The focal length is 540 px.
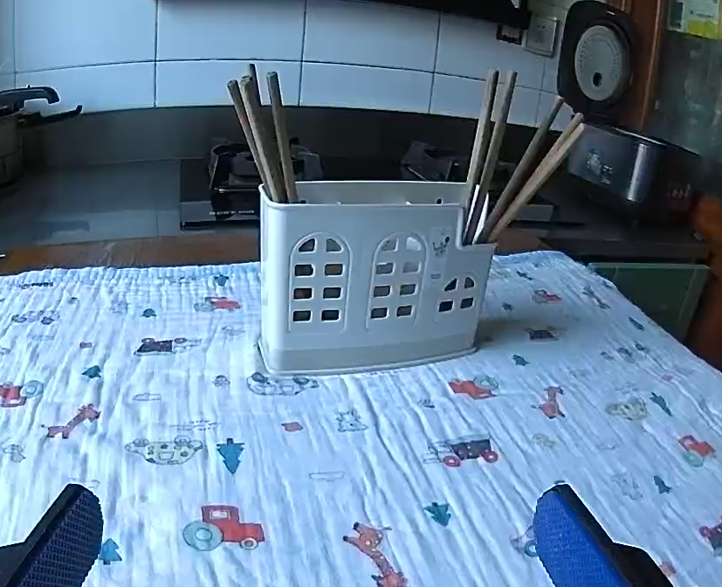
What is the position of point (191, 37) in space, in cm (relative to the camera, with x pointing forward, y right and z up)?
(105.0, -35.9, 57.0)

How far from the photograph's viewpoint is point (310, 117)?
46.82 inches

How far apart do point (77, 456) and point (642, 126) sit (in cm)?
148.0

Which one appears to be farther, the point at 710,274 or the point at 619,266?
the point at 710,274

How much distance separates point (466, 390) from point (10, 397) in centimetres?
37.2

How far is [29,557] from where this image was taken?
0.236ft

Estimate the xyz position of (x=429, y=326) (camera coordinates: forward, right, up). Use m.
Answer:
(0.451, 0.057, -0.027)

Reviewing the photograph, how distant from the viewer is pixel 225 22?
1.057m

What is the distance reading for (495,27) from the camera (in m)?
1.238

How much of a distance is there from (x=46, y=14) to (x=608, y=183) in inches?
50.51

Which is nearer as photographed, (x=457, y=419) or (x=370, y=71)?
(x=457, y=419)

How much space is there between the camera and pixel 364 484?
0.326 metres

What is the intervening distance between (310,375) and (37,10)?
1060 mm

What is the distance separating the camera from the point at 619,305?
634 millimetres

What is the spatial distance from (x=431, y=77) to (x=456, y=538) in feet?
3.897

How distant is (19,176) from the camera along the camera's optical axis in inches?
36.44

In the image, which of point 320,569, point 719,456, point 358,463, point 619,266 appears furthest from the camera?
point 619,266

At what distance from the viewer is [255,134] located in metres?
0.329

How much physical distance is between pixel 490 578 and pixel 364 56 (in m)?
1.168

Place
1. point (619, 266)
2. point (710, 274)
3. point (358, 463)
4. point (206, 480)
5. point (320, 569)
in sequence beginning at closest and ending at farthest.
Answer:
point (320, 569)
point (206, 480)
point (358, 463)
point (619, 266)
point (710, 274)

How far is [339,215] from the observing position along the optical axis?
379 mm

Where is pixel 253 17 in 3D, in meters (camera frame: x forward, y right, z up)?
(1.071, -0.226, 0.617)

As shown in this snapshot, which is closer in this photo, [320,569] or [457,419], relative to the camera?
[320,569]
